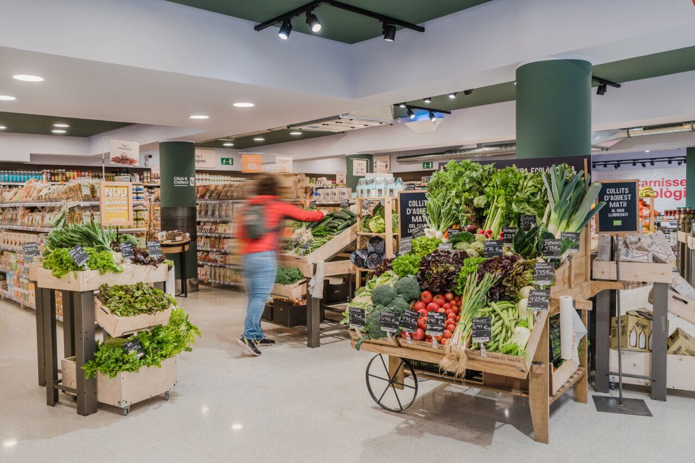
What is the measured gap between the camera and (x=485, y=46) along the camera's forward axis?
5152mm

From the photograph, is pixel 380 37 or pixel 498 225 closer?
pixel 498 225

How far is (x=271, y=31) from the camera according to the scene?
572 cm

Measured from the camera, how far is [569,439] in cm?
336

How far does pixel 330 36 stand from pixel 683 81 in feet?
18.8

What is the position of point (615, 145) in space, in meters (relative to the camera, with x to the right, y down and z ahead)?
(7.21, -2.31, 13.74)

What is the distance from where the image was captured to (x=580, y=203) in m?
3.74

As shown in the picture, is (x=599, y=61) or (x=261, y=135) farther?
(x=261, y=135)

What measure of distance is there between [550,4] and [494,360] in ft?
11.4

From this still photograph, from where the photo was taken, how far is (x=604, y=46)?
4.54 m

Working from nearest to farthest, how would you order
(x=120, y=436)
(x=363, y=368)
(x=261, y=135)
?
(x=120, y=436)
(x=363, y=368)
(x=261, y=135)

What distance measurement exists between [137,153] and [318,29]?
3.79m

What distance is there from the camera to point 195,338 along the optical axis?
617 cm

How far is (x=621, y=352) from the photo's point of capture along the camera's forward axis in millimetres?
4219

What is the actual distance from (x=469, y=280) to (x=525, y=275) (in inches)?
13.6

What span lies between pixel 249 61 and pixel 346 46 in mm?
1454

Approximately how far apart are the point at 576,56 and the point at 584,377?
290 cm

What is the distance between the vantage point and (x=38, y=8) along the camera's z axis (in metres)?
4.25

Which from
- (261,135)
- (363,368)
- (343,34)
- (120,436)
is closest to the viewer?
(120,436)

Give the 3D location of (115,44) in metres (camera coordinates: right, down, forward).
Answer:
(-2.12, -1.71, 4.66)

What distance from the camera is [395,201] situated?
6305mm

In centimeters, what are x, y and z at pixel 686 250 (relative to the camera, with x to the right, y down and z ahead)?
(542, 31, 816)

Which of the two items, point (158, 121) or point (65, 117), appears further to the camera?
point (65, 117)
